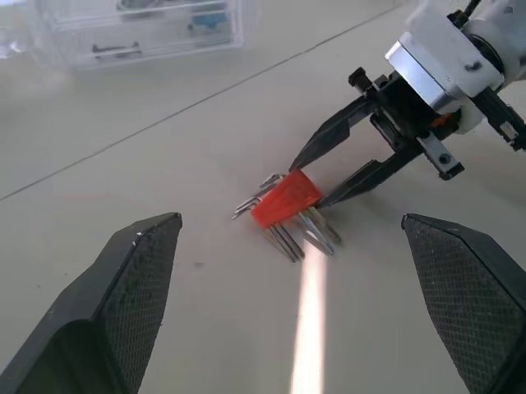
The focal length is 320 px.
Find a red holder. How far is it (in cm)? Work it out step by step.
Pixel: (297, 193)
Endpoints: (259, 224), (311, 181)
Span in the image = sqrt((311 - 259)^2 + (224 - 181)^2) = 67 px
True span ≈ 4.9 cm
Distance from the camera = focal length * true span / span in the image = 320 * 4.9 / 67 = 23.4 cm
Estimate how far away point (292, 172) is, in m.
0.24
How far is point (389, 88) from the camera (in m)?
0.19
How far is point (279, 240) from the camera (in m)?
0.22
